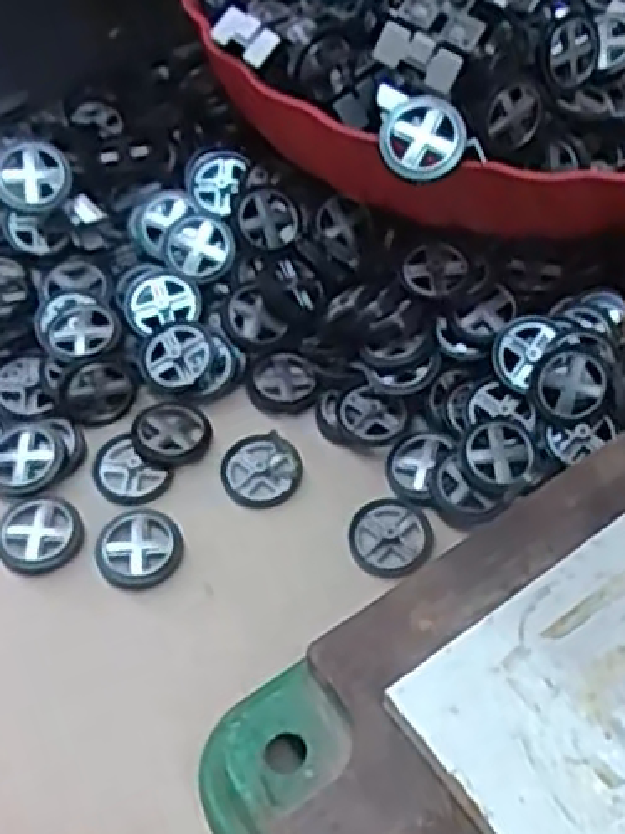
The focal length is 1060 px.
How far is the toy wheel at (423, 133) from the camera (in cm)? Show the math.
Edges: (378, 138), (468, 138)
Physical size ≈ 2.9 cm
Size in the image = 468 - 378 = 90 px
Distance = focal length · physical size / size in the image = 1060 · 2.9 / 90 = 34.2 cm
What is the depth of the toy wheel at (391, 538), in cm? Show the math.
Edges: (348, 538), (434, 538)
Physical size ≈ 2.9 cm
Size in the image = 434 - 348 = 86 px
Distance = focal length · physical size / size in the image = 1060 · 2.9 / 86 = 35.7 cm
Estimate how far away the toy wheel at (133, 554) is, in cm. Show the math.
Edges: (94, 549), (184, 549)
Physical size ≈ 2.9 cm
Size in the image = 184 - 94 = 90 px
Distance = focal length · physical size / size in the image = 1060 · 2.9 / 90 = 34.2 cm
